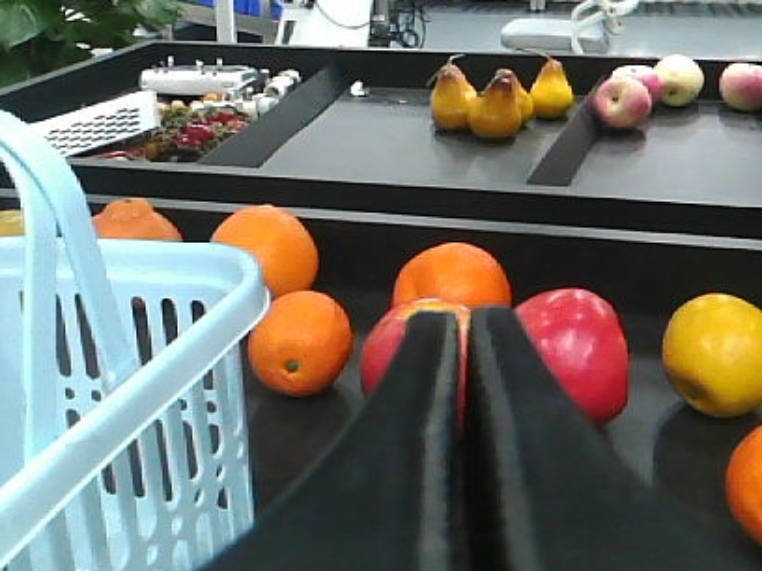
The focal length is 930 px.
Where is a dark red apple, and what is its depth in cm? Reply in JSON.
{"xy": [576, 329], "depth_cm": 59.6}
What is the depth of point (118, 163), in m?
0.989
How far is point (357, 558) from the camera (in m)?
0.065
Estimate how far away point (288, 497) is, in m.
0.076
